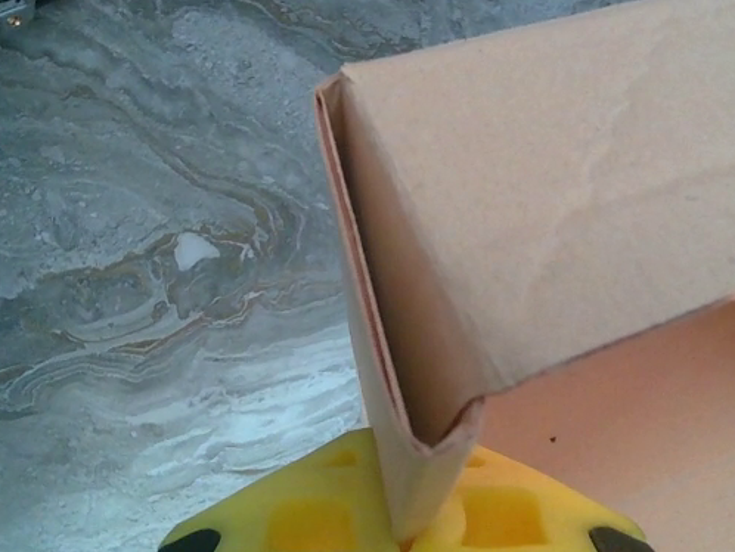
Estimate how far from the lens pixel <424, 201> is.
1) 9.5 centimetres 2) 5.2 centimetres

2

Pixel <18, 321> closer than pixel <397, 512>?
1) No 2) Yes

1

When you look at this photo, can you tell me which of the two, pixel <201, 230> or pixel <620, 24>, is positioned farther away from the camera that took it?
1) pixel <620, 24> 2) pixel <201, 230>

2

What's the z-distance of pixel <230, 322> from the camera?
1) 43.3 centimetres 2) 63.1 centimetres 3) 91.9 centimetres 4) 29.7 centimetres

4

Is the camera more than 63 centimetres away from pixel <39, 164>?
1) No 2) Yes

1

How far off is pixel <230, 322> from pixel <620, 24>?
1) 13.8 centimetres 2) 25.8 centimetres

2

